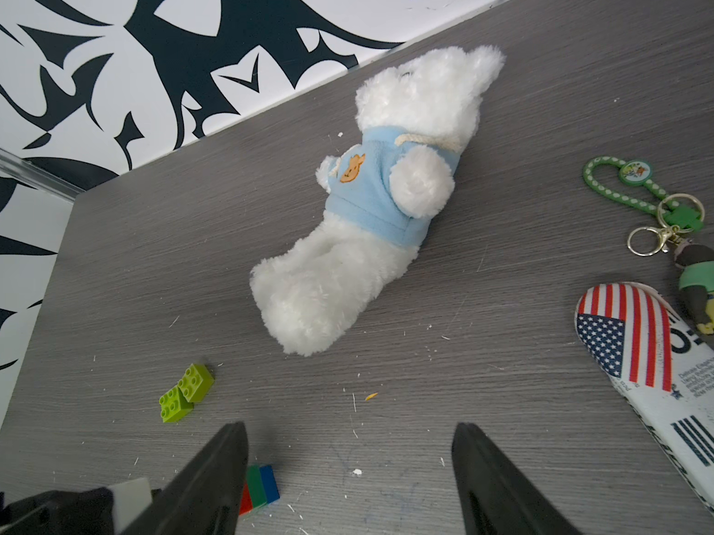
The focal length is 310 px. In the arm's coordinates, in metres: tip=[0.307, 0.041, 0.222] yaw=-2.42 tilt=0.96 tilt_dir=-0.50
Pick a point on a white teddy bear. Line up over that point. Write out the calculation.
White teddy bear: pixel (369, 214)
Going straight down, the gripper lands at: (463, 418)
Offset right in the image ~ -0.045 m
Offset up in the image ~ 0.154 m
Image right, in the arm's axes = (cos(yaw), sin(yaw)) = (cos(-2.42), sin(-2.42)) = (-0.751, -0.661)
Image up, in the arm's axes = (-sin(yaw), cos(yaw)) = (0.661, -0.751)
Move = offset right * image right + offset up * image up = -0.045 * (-0.751, -0.661) + 0.154 * (0.661, -0.751) = (0.136, -0.086) m
Goal = tip + move = (0.307, 0.041) + (0.136, -0.086) = (0.443, -0.045) m
Length of the move = sqrt(0.136**2 + (-0.086)**2) = 0.161 m
Lined up to begin with (within 0.02 m)? 0.161 >= 0.02, so no
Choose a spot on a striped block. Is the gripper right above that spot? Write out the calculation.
Striped block: pixel (262, 484)
Going straight down, the gripper lands at: (463, 418)
Offset right in the image ~ -0.201 m
Offset up in the image ~ -0.059 m
Image right, in the arm's axes = (cos(yaw), sin(yaw)) = (cos(-2.42), sin(-2.42)) = (-0.751, -0.661)
Image up, in the arm's axes = (-sin(yaw), cos(yaw)) = (0.661, -0.751)
Move = offset right * image right + offset up * image up = -0.201 * (-0.751, -0.661) + (-0.059) * (0.661, -0.751) = (0.112, 0.177) m
Goal = tip + move = (0.307, 0.041) + (0.112, 0.177) = (0.419, 0.218) m
Length of the move = sqrt(0.112**2 + 0.177**2) = 0.209 m
Lined up (within 0.02 m)? 0.209 >= 0.02, so no
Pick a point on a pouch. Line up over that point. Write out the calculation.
Pouch: pixel (674, 399)
Going straight down, the gripper lands at: (463, 418)
Offset right in the image ~ 0.137 m
Offset up in the image ~ 0.014 m
Image right, in the arm's axes = (cos(yaw), sin(yaw)) = (cos(-2.42), sin(-2.42)) = (-0.751, -0.661)
Image up, in the arm's axes = (-sin(yaw), cos(yaw)) = (0.661, -0.751)
Move = offset right * image right + offset up * image up = 0.137 * (-0.751, -0.661) + 0.014 * (0.661, -0.751) = (-0.094, -0.101) m
Goal = tip + move = (0.307, 0.041) + (-0.094, -0.101) = (0.213, -0.060) m
Length of the move = sqrt((-0.094)**2 + (-0.101)**2) = 0.138 m
Lined up to begin with (within 0.02 m)? 0.138 >= 0.02, so no
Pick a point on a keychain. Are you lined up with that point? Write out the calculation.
Keychain: pixel (712, 290)
Going straight down, the gripper lands at: (463, 418)
Offset right in the image ~ 0.181 m
Offset up in the image ~ 0.080 m
Image right, in the arm's axes = (cos(yaw), sin(yaw)) = (cos(-2.42), sin(-2.42)) = (-0.751, -0.661)
Image up, in the arm's axes = (-sin(yaw), cos(yaw)) = (0.661, -0.751)
Move = offset right * image right + offset up * image up = 0.181 * (-0.751, -0.661) + 0.080 * (0.661, -0.751) = (-0.083, -0.180) m
Goal = tip + move = (0.307, 0.041) + (-0.083, -0.180) = (0.224, -0.139) m
Length of the move = sqrt((-0.083)**2 + (-0.180)**2) = 0.198 m
Lined up (within 0.02 m)? 0.198 >= 0.02, so no
